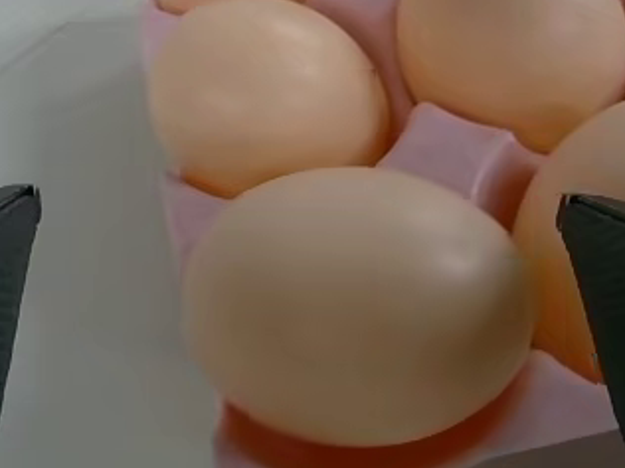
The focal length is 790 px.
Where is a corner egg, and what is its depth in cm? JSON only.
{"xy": [358, 305], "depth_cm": 9.4}
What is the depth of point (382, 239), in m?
0.10
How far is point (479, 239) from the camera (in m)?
0.10
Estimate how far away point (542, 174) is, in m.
0.11
